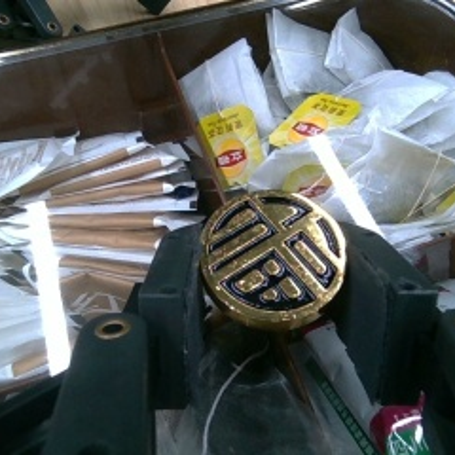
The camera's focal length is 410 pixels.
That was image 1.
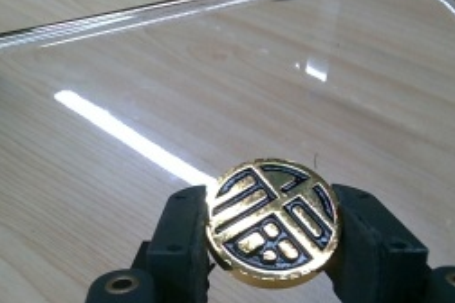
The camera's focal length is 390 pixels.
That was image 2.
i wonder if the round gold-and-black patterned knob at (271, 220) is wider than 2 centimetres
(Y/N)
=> Y.
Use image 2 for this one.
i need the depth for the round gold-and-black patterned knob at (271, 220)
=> Its depth is about 9.2 centimetres.
